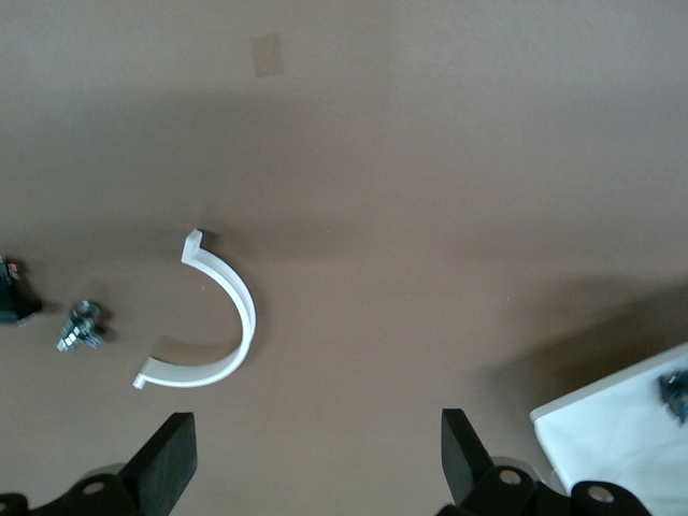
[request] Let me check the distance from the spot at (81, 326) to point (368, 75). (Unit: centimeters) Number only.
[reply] 37.3
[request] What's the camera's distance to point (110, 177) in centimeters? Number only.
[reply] 37.4
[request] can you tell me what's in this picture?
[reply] an open black gripper is over a plain beige-grey surface with a white curved piece, a small shiny metallic part and a dark object on the left, and a white tray-like thing with a dark item on it at the right.
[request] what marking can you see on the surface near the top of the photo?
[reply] a faint tan rectangular patch
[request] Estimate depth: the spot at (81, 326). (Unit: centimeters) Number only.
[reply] 42.5
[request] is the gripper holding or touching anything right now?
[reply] no, the gripper's open and there's nothing between its fingers.
